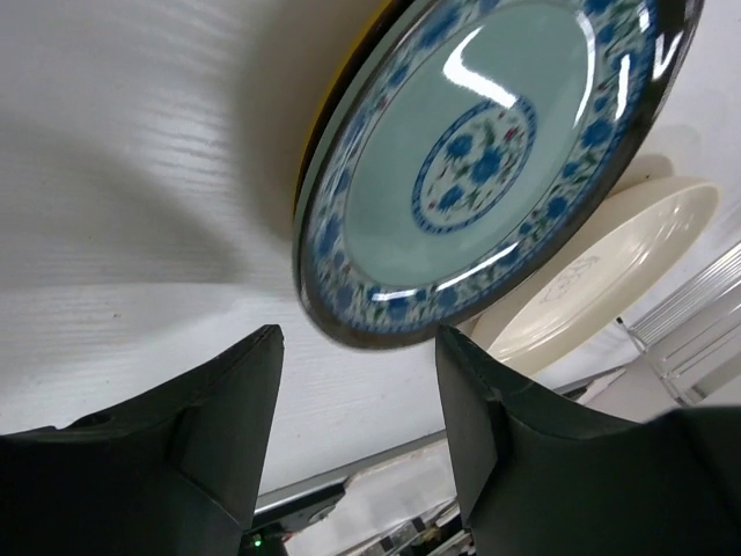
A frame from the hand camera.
Q1. Within the frame, could more equal-width items be lined up side by side to the right of the teal patterned plate near column 492, row 124 than to its left?
A1. no

Q2. For the part of the round cream plate near column 652, row 225 to be deleted by the crop, which half of the frame should be trimmed off, left or right?
A2. right

